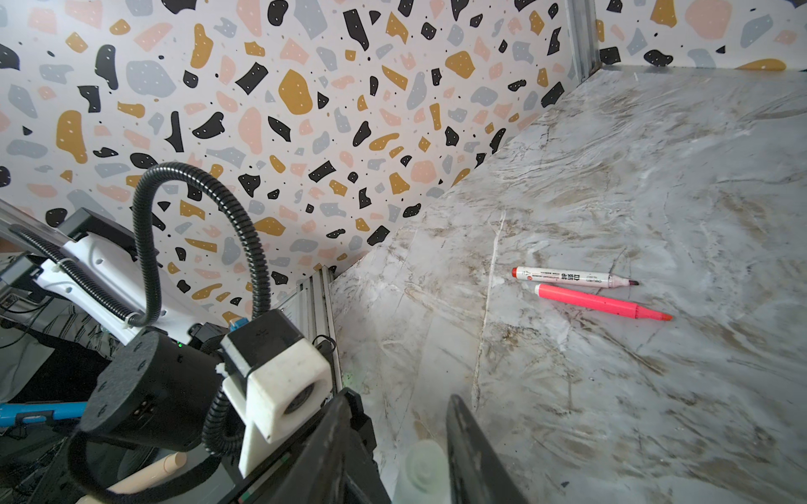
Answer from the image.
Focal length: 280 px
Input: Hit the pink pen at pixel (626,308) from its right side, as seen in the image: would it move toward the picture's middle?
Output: yes
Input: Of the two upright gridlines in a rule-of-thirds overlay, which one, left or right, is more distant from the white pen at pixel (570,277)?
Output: left
